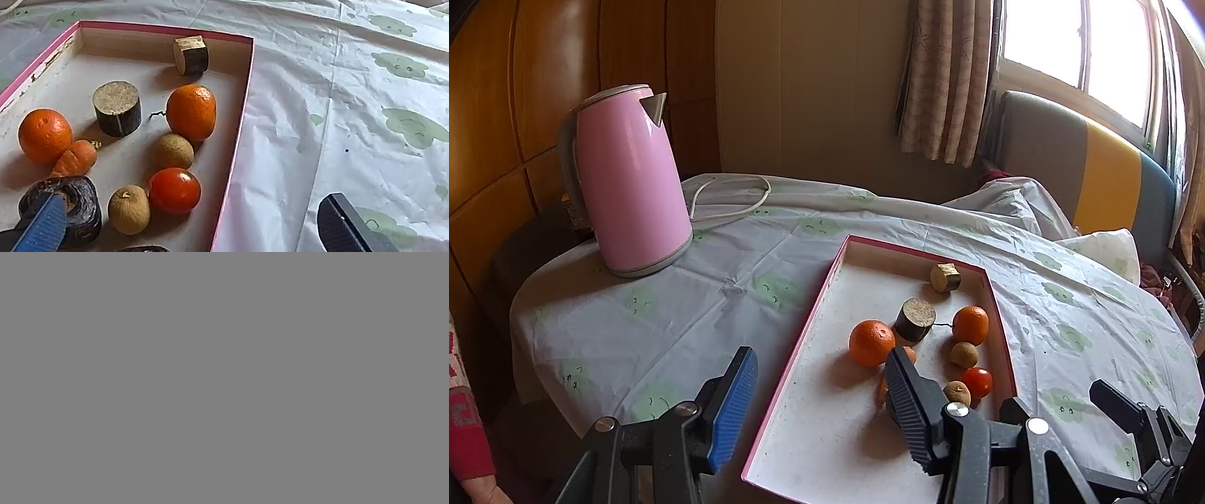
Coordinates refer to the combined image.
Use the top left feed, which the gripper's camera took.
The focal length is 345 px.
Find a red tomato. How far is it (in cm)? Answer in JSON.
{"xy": [175, 191], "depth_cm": 18.9}
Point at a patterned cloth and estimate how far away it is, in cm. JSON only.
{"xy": [418, 128], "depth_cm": 24.6}
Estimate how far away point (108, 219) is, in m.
0.20
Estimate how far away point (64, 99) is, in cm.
28.8
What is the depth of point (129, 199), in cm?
18.3
